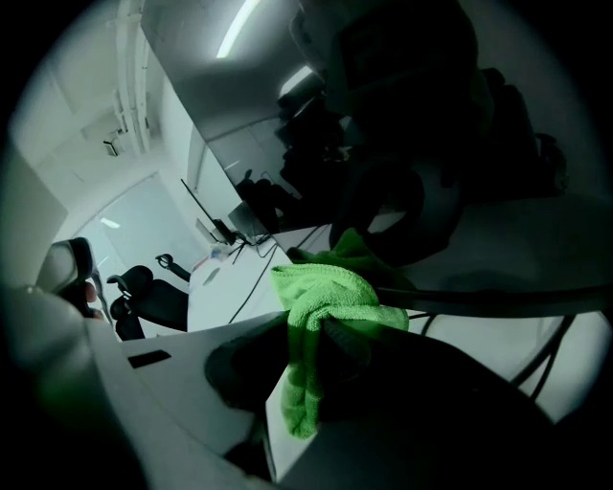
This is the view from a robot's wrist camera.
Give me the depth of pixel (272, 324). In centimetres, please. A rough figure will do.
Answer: about 8 cm
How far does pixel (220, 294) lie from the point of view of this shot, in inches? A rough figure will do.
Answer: about 20 in
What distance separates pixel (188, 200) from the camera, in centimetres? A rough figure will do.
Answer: about 194 cm
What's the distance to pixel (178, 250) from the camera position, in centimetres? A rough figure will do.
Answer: about 190 cm
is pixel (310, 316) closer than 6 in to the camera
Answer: yes
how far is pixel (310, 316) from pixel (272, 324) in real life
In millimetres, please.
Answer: about 25 mm
